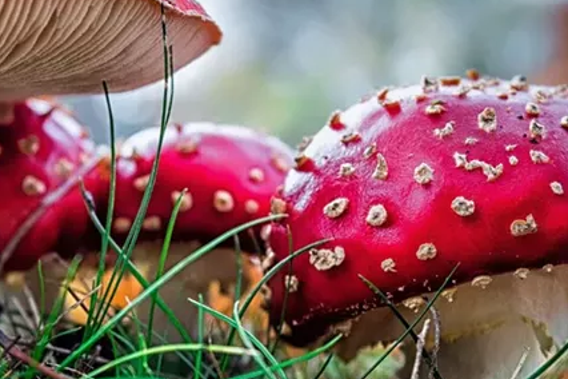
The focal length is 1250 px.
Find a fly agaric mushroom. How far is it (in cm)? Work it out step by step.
Position in the image: (206, 200)
Edges: (142, 312), (230, 126)
Span in the image = sqrt((230 - 142)**2 + (312 - 126)**2) = 206 px
Physical span ~ 7.4 cm
Distance from the camera = focal length * physical span / span in the image = 1250 * 7.4 / 206 = 44.9 cm
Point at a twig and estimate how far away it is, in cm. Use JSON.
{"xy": [416, 375], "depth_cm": 31.1}
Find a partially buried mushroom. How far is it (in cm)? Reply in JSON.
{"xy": [435, 227], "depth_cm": 34.1}
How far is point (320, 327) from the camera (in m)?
0.371
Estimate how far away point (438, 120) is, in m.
0.358
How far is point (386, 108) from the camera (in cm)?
37.2
